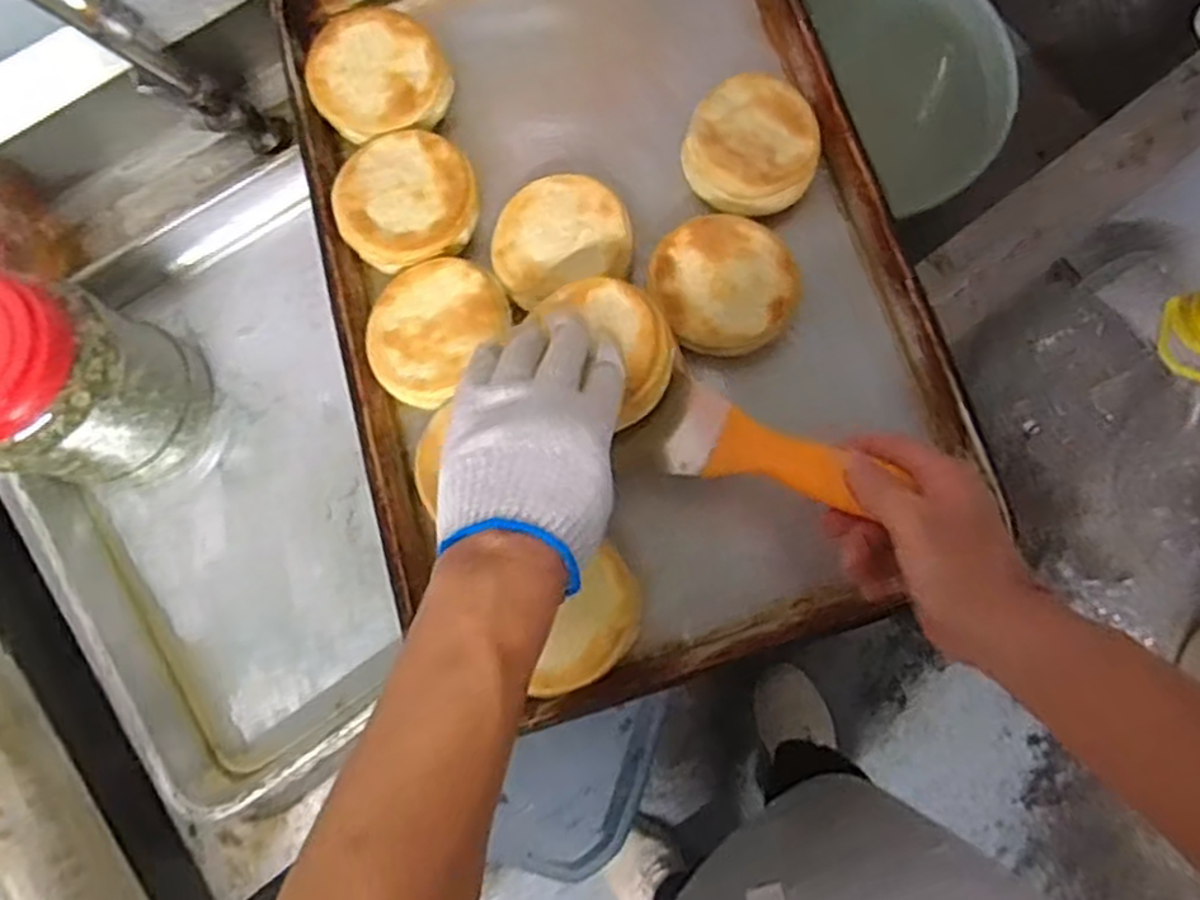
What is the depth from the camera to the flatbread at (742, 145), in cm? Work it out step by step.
Edge pixels: (750, 72), (750, 218)
Physical size parallel to the image plane ≈ 11.1 cm
Size in pixels = 218 - 72 = 146 px
Focal length ≈ 830 px
Distance from the camera = focal length * physical size / size in pixels = 830 * 11.1 / 146 = 63.1 cm
